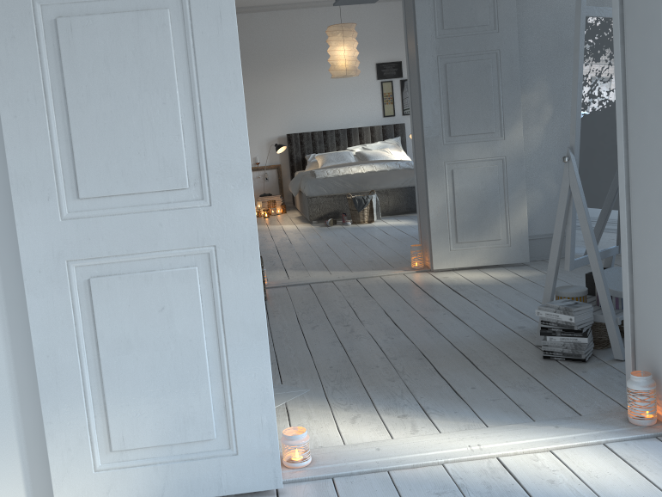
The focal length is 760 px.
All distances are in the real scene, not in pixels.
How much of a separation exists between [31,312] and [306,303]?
2.74 meters

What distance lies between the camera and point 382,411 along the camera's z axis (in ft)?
9.47

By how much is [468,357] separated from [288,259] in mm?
3229

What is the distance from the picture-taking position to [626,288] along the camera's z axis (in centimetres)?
272

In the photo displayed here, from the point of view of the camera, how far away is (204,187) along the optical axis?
213 cm

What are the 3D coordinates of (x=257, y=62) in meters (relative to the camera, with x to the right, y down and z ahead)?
(-1.03, -2.60, 10.54)

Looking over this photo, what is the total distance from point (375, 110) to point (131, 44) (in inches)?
354

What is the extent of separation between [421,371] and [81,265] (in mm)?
1683

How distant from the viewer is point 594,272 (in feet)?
10.7

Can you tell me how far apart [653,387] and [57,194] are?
6.42 feet

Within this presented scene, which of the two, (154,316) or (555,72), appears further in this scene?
(555,72)

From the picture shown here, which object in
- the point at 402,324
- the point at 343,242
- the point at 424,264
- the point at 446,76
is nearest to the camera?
the point at 402,324

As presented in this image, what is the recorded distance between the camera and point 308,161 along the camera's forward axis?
34.1 ft

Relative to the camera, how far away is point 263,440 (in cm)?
226

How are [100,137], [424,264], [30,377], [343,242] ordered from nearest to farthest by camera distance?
[100,137]
[30,377]
[424,264]
[343,242]

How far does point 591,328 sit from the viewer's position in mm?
3412

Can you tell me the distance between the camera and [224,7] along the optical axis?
206 centimetres

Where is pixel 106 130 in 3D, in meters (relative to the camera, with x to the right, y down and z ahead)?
(-0.62, -0.33, 2.07)

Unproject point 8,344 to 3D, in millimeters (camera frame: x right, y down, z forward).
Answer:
(-942, 280, 2189)

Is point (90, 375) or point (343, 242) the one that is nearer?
point (90, 375)

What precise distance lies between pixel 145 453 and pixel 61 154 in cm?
90

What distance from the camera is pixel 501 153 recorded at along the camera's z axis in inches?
207
